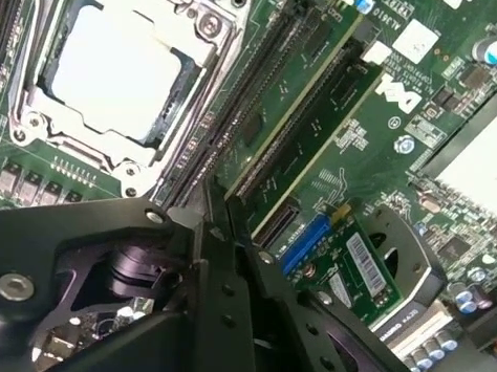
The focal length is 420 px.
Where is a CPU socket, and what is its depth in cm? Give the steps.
Position in the image: (127, 59)
Edge pixels: (23, 50), (212, 98)
Span in pixels = sqrt((212 - 23)^2 + (98 - 50)^2) = 195 px
Physical span ≈ 7.8 cm
Distance from the camera = focal length * physical span / span in pixels = 420 * 7.8 / 195 = 16.8 cm
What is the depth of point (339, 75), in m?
0.16
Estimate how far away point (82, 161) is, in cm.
19.3
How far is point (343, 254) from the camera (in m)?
0.17
